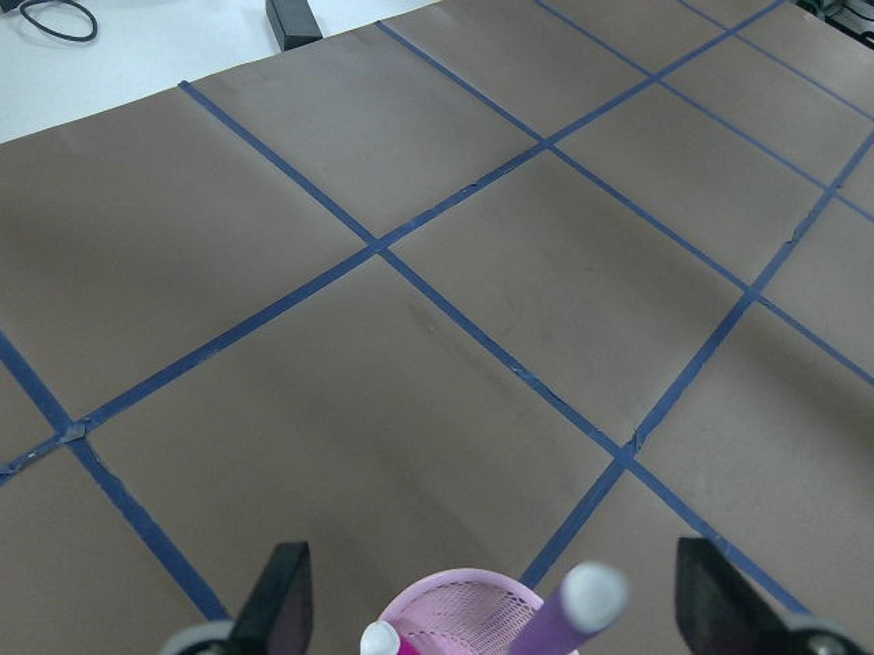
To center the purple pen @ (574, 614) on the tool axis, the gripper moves 0.027 metres to the right and 0.029 metres down.
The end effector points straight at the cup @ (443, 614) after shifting 0.012 metres to the left and 0.078 metres down.
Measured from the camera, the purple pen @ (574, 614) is 0.186 metres away.
